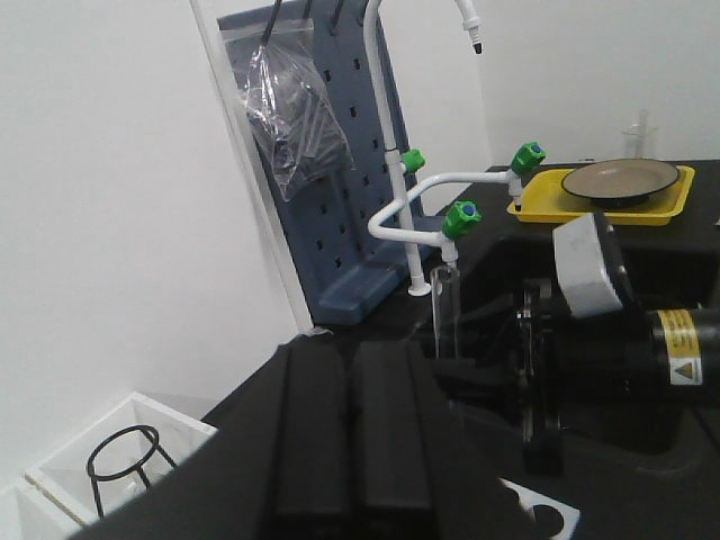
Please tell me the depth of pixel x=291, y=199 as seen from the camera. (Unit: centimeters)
Approx. 94.1 cm
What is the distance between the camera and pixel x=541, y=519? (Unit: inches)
Approx. 20.1 in
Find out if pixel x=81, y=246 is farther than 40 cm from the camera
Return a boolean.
True
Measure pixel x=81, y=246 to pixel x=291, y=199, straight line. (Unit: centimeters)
Approx. 34.8 cm
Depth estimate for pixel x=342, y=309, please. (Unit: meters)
Approx. 0.972 m
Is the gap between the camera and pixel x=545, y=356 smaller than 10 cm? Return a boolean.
False
